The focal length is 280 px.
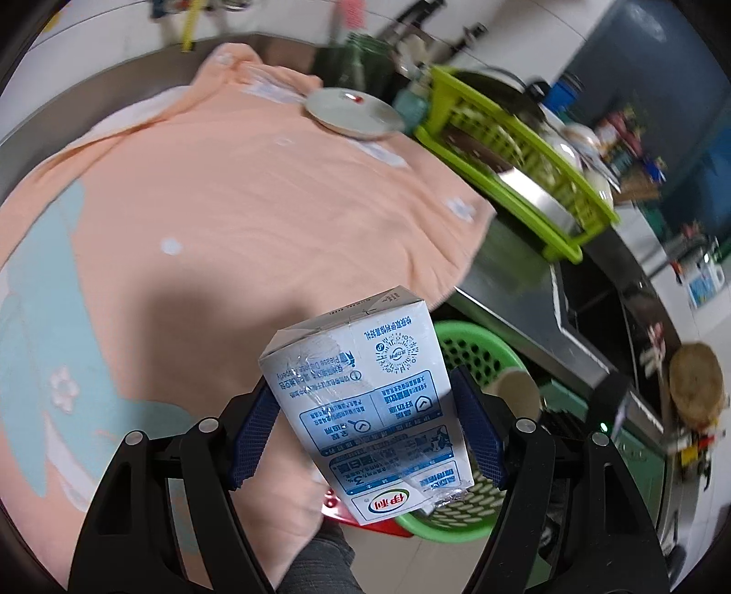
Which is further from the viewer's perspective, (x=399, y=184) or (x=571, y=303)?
(x=571, y=303)

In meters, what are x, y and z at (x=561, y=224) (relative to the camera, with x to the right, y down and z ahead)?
(0.340, -0.126, 0.399)

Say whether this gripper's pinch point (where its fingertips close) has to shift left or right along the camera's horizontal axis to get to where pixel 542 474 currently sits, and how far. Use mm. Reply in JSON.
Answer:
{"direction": "right", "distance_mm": 45}

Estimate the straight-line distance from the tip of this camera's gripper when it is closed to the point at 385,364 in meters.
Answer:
0.036

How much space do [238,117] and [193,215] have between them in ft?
0.751

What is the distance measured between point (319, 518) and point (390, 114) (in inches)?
23.96

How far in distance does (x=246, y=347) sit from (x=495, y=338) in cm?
30.8

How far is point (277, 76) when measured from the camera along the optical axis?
1.350 ft

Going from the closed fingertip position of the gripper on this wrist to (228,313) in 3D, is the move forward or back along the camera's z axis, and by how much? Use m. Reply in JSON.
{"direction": "forward", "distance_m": 0.077}

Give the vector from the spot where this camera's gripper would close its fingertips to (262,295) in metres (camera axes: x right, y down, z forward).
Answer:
(-0.088, -0.035, 0.096)

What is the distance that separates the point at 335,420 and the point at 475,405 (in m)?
0.051

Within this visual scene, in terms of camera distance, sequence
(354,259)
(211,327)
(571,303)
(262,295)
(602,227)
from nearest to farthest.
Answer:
(211,327)
(262,295)
(354,259)
(602,227)
(571,303)

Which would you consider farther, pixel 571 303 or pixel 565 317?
pixel 571 303

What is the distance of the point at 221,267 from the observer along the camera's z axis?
224 mm

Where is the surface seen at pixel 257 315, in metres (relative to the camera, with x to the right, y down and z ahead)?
(-0.090, 0.016, 0.217)

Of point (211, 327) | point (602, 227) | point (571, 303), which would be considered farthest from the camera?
point (571, 303)

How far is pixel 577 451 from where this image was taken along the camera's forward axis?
0.207 ft

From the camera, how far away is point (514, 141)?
348 mm

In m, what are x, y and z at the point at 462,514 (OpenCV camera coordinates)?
(0.118, 0.274, 0.259)

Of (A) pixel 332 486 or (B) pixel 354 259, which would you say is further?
(B) pixel 354 259

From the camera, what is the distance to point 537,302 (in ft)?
1.292

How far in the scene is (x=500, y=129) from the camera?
13.57 inches

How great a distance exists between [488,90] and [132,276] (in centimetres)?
51.8

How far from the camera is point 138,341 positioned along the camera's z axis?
0.165 metres

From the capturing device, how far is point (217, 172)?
0.907 ft

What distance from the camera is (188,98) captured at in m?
0.306

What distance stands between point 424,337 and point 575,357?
434mm
